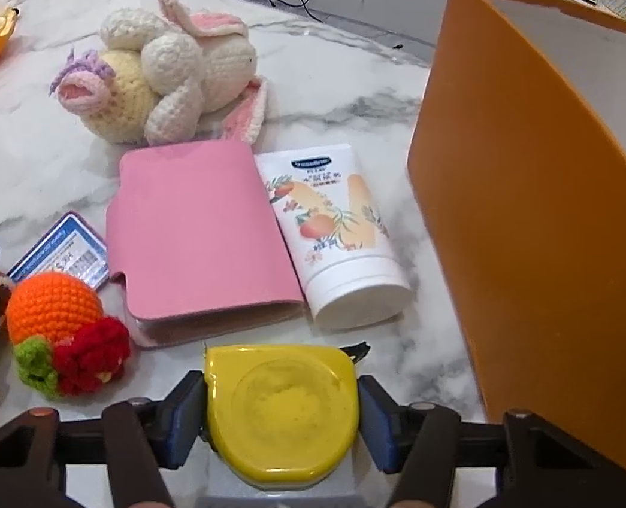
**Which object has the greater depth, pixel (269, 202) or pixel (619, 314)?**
Pixel (269, 202).

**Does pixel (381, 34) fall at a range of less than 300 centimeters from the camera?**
Yes.

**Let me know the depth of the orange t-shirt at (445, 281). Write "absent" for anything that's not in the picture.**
absent

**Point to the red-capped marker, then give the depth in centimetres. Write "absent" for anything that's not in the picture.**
absent

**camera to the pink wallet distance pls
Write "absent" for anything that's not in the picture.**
18.9 centimeters.

